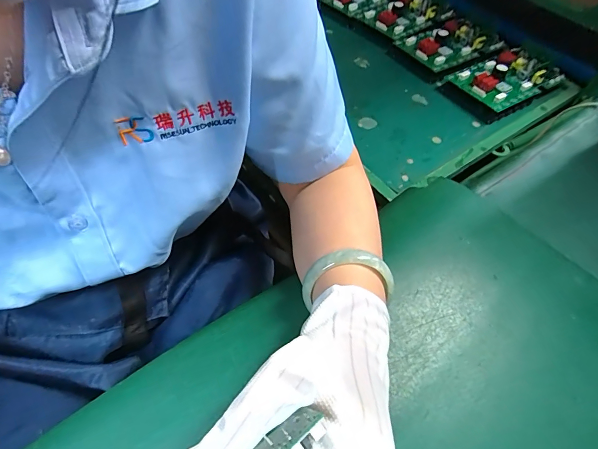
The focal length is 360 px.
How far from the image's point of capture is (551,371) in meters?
0.297

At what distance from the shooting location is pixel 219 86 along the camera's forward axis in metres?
0.244

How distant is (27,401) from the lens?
31.3 cm

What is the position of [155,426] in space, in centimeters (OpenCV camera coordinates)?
(-10.0, 14.0, 23.9)

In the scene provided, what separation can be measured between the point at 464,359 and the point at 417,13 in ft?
2.539

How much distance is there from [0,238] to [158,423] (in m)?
0.178

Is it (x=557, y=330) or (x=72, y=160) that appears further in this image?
(x=557, y=330)

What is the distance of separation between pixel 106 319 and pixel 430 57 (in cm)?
71.3

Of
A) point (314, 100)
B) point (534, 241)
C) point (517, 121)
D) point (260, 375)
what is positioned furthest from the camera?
point (517, 121)

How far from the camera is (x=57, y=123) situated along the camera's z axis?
0.728 ft

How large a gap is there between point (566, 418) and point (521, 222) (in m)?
0.183

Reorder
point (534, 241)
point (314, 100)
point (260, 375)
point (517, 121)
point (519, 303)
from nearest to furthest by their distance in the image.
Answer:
point (260, 375)
point (314, 100)
point (519, 303)
point (534, 241)
point (517, 121)

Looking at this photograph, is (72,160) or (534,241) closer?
(72,160)

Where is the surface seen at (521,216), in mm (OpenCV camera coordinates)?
(230, -8, 385)

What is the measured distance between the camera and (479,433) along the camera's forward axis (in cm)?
26.7

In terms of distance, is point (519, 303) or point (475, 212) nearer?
point (519, 303)

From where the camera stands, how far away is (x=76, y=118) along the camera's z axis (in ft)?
0.746

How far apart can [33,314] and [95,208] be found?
15.6cm

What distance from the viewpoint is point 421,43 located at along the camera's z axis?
733 mm

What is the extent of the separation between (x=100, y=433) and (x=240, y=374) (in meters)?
0.101

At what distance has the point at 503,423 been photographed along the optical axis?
27.4 cm

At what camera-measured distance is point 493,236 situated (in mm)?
369

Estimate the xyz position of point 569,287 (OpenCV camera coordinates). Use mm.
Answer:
(248, 59, 341)
